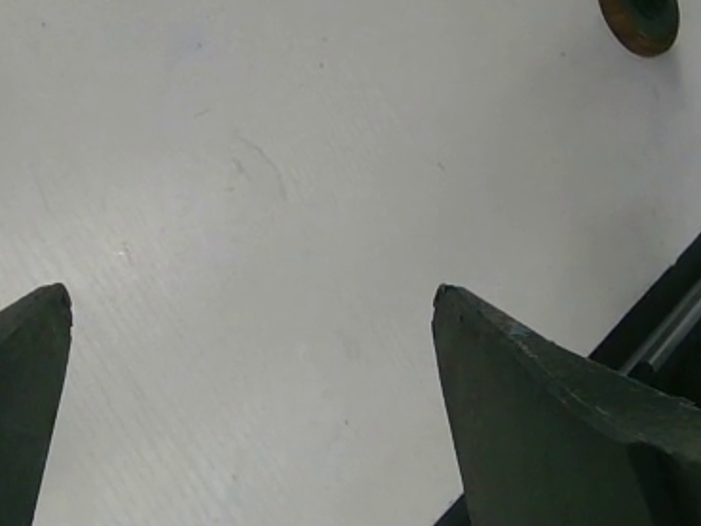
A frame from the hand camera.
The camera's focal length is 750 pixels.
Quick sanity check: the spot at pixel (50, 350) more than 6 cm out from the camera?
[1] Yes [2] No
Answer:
[1] Yes
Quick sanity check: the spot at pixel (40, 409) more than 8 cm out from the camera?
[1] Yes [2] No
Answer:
[1] Yes
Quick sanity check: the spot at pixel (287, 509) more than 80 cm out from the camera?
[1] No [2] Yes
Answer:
[1] No
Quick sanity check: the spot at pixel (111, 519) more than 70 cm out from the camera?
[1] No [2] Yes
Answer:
[1] No
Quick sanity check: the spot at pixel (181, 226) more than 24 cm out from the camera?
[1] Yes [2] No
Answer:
[1] Yes
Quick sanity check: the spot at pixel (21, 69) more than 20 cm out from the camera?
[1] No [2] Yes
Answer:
[2] Yes
